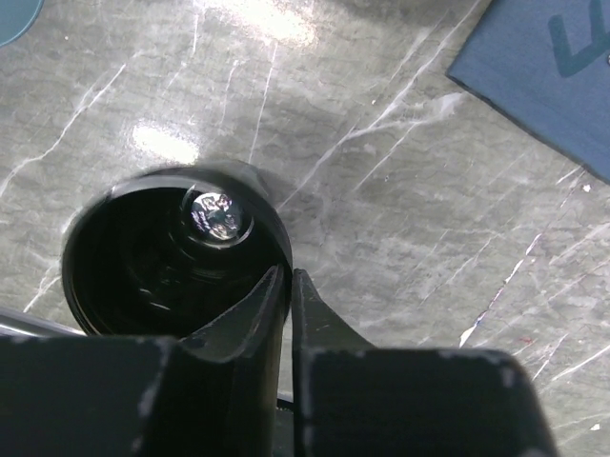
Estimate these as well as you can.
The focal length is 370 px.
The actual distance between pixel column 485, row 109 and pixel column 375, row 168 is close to eight centimetres.
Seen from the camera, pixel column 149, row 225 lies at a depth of eighteen centimetres.
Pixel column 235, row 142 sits twenty-four centimetres from the camera.
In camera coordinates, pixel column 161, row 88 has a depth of twenty-three centimetres.
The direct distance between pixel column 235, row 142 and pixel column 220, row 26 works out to seven centimetres.
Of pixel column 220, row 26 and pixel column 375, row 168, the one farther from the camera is pixel column 375, row 168.
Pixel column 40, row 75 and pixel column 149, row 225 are thirteen centimetres apart.
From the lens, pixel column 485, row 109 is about twenty-four centimetres away.
